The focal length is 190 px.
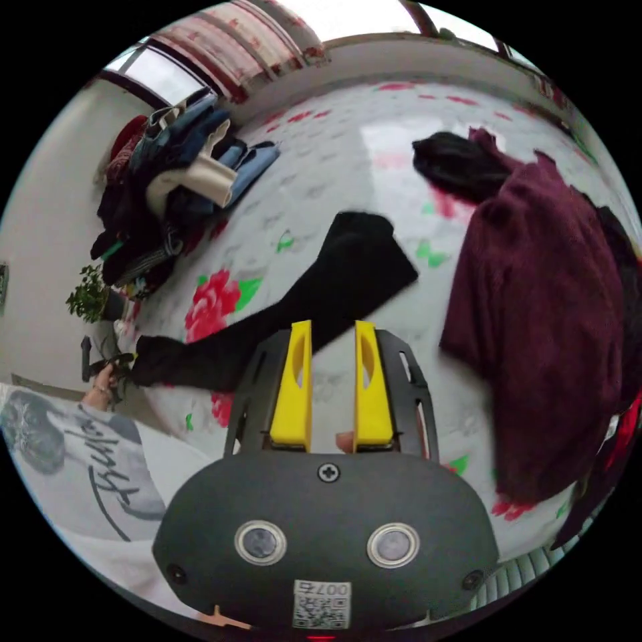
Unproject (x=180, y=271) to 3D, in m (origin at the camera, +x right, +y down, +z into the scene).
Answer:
(-0.536, -0.212, 0.570)

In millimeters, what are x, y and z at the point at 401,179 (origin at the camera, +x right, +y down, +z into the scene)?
(163, -309, 302)

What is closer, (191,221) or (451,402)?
(451,402)

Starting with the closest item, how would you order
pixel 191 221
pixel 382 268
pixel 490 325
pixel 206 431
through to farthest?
pixel 490 325 → pixel 382 268 → pixel 206 431 → pixel 191 221

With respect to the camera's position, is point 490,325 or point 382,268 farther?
point 382,268

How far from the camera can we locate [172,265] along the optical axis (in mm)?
620

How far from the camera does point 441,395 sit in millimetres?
209

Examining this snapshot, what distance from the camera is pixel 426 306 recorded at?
0.789ft

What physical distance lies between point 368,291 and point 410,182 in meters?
0.264

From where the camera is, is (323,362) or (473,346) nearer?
(473,346)

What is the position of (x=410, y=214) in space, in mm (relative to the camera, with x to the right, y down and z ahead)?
(155, -201, 278)

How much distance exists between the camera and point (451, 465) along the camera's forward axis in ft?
0.585

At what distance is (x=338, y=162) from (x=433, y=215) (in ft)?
1.017

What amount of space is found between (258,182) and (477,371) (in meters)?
0.759

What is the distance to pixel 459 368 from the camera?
0.679 ft

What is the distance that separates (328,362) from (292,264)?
198mm

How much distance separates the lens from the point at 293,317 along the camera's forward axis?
315 millimetres

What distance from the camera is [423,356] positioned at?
22.9 cm

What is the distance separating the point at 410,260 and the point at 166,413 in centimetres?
73.9

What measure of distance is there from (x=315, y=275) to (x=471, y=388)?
29.3 cm

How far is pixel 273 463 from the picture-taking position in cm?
4.6

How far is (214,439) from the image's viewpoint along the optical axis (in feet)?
1.071

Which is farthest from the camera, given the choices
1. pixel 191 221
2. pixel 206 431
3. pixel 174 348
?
pixel 191 221
